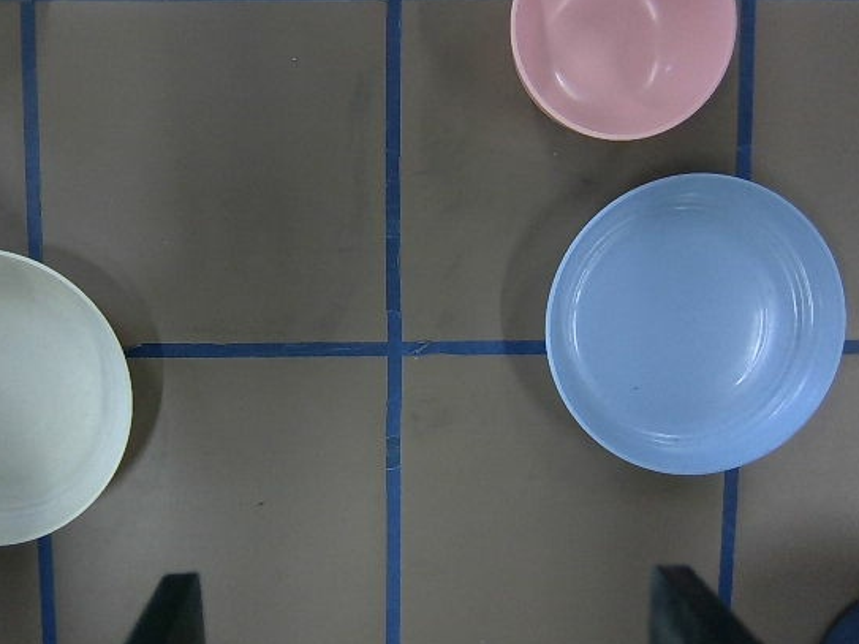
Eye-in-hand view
To line up with the blue plate at (696, 306), should the gripper slide right or left?
A: left
B: right
B
As seen in the frame, on which horizontal side of the fingertips is the pink plate at (622, 24)?
A: left
B: right
B
In the camera image, is the pink plate at (622, 24) up or down from the blue plate at (696, 306)?
A: up
B: down
A
